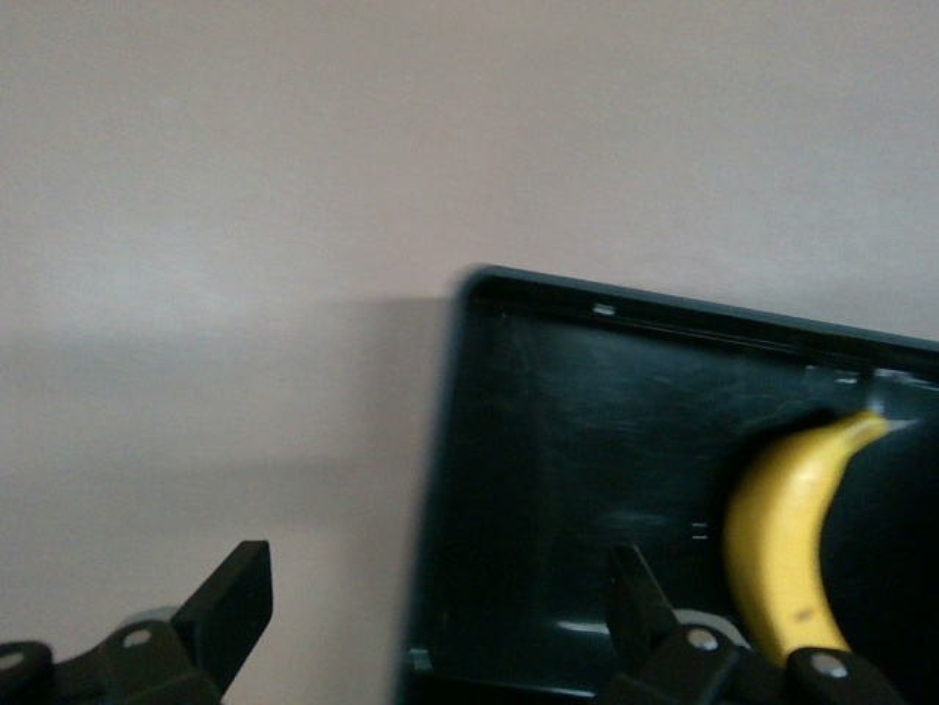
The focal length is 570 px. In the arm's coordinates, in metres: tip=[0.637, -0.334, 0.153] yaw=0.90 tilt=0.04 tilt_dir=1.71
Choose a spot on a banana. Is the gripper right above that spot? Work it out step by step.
Banana: pixel (778, 507)
Where the gripper would land: (449, 454)
Gap right in the image ≈ 0.166 m
Gap up in the image ≈ -0.023 m
Image right, in the arm's axes = (cos(yaw), sin(yaw)) = (cos(0.90), sin(0.90)) = (0.622, 0.783)
Image up, in the arm's axes = (-sin(yaw), cos(yaw)) = (-0.783, 0.622)
Move = gap right · image right + gap up · image up = 0.166 · (0.622, 0.783) + (-0.023) · (-0.783, 0.622) = (0.121, 0.116) m
Target = tip + move = (0.637, -0.334) + (0.121, 0.116) = (0.758, -0.218) m
Length of the move = √(0.121² + 0.116²) = 0.168 m
Lined up (within 0.02 m)? 0.168 ≥ 0.02, so no
